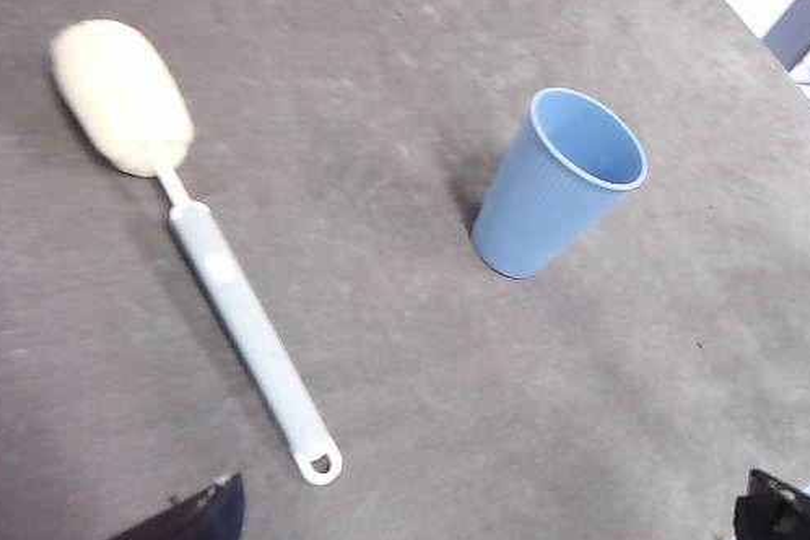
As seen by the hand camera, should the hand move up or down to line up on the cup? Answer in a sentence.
In the wrist camera image, pointing straight at the cup requires the gripper to move up.
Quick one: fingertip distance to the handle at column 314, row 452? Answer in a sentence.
The straight-line distance between the gripper tips and the handle is 23.9 centimeters.
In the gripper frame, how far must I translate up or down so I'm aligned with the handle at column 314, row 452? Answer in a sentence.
The TCP, moving up or down in the tool frame to center on the handle at column 314, row 452, needs to go 9.9 centimeters down.
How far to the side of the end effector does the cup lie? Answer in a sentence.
The lateral shift required before the jaws line up with the cup is 6.5 centimeters to the right.
